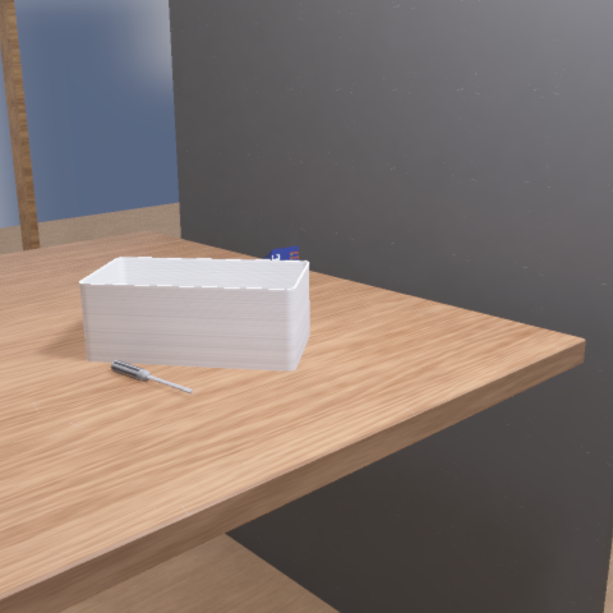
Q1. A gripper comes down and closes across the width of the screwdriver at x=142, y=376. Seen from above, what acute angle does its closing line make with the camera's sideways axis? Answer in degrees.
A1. 52

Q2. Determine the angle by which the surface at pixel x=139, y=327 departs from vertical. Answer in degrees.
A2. 0

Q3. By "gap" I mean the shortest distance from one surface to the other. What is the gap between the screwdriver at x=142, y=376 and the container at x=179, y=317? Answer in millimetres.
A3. 18

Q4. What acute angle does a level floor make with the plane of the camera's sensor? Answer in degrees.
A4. 73

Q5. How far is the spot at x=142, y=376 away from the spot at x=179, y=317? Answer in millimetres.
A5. 73

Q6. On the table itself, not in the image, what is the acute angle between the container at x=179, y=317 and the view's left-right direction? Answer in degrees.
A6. 8

